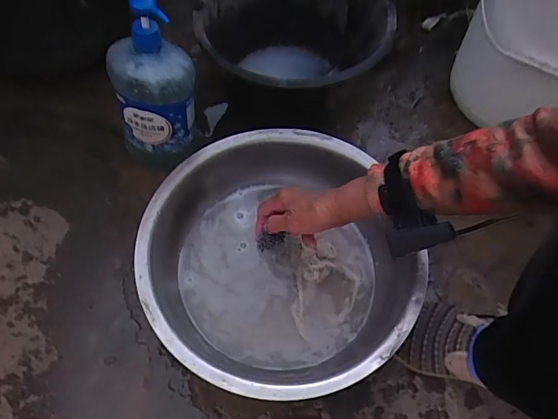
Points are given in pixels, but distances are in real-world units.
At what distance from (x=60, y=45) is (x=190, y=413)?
2.026 ft

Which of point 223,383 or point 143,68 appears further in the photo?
point 143,68

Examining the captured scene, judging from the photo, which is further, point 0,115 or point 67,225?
point 0,115

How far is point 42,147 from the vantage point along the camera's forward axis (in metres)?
0.71

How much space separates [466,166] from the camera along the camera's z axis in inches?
15.67

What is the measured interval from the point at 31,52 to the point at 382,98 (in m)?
0.62

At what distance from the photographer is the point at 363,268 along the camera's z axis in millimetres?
624

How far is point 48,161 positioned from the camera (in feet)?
2.29

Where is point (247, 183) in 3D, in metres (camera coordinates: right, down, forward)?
(-0.048, -0.039, 0.654)

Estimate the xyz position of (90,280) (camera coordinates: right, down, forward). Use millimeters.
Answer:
(-264, 100, 606)

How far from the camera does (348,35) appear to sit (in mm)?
774

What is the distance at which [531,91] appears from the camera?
0.65 meters

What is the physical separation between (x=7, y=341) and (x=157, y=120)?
13.67 inches

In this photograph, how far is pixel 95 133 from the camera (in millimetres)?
738

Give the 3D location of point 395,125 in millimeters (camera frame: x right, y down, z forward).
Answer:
(203, -147, 758)

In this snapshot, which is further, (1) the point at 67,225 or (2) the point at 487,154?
(1) the point at 67,225

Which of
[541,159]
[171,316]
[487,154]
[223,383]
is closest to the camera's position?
[541,159]

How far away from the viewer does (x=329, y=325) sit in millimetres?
581

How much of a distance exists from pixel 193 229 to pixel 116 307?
0.491ft

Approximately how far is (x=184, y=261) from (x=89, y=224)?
0.16 m

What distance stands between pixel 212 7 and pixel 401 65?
374 mm

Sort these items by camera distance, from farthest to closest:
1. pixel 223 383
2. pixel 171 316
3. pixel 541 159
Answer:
pixel 171 316, pixel 223 383, pixel 541 159

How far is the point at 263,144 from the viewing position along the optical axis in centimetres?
63.0
